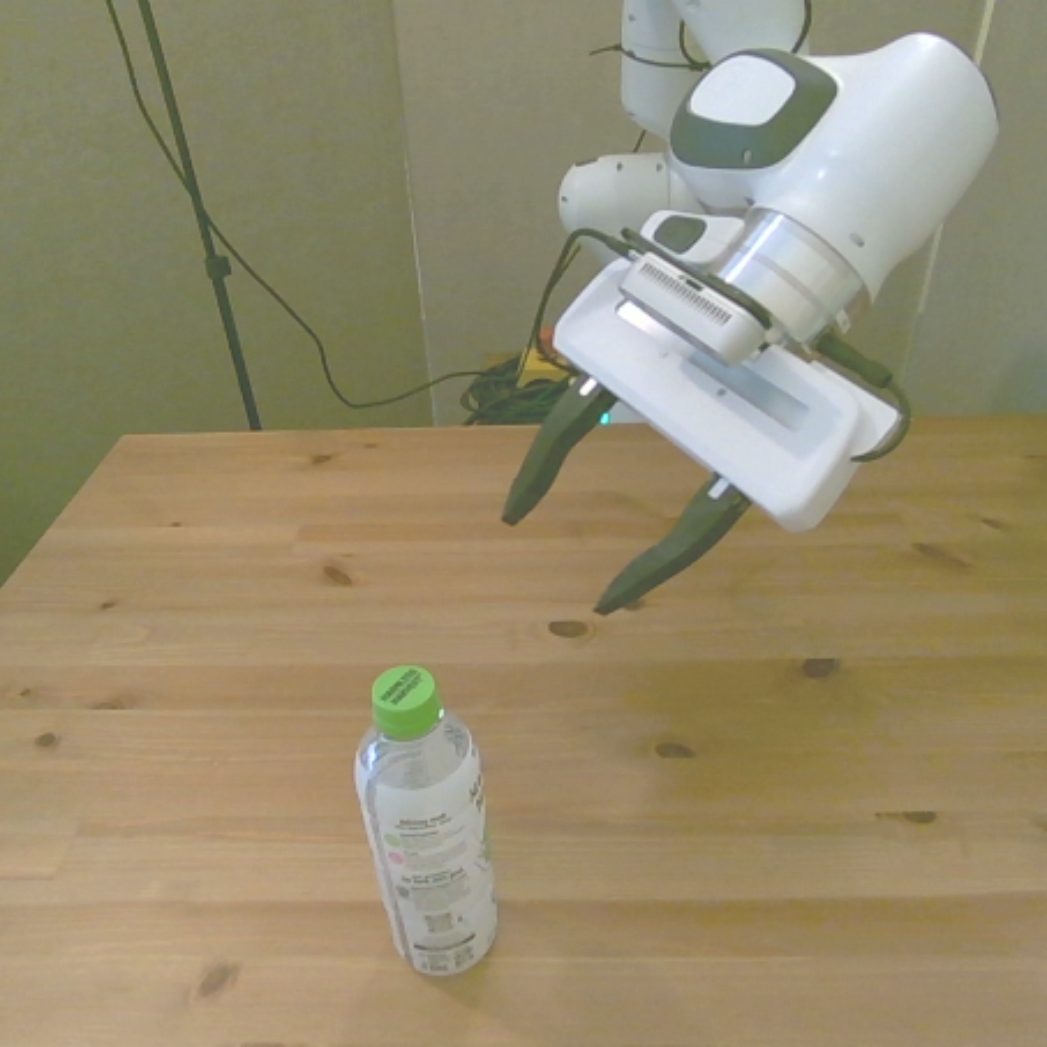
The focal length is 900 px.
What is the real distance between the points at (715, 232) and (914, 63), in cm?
12.6
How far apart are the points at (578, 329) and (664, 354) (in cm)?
6.2
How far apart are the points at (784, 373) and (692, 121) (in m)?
0.16
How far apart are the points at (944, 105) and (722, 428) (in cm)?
19.3
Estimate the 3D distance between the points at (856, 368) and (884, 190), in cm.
9.0
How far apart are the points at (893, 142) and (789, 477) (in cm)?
17.7
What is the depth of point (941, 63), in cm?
45.5
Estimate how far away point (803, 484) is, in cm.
44.0
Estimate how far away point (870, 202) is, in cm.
45.7
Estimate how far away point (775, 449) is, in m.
0.45
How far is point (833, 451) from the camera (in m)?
0.44
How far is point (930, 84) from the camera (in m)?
0.45
